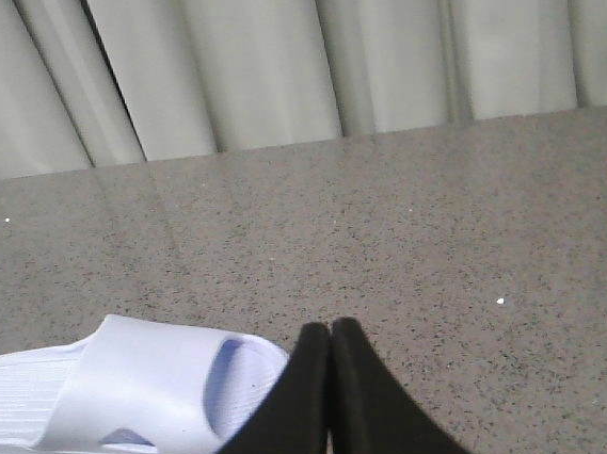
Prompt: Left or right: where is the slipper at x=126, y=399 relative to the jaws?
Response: For alignment with the slipper at x=126, y=399, the direction of travel is left.

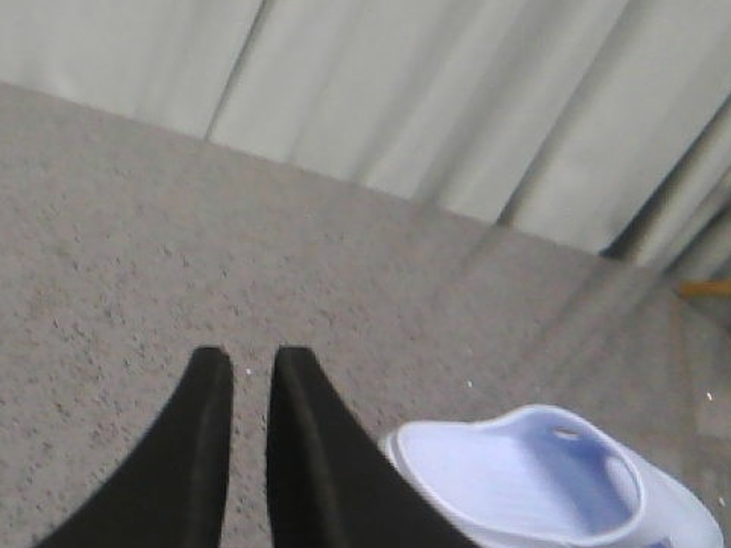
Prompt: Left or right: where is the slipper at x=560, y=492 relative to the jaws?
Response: For alignment with the slipper at x=560, y=492, the direction of travel is right.

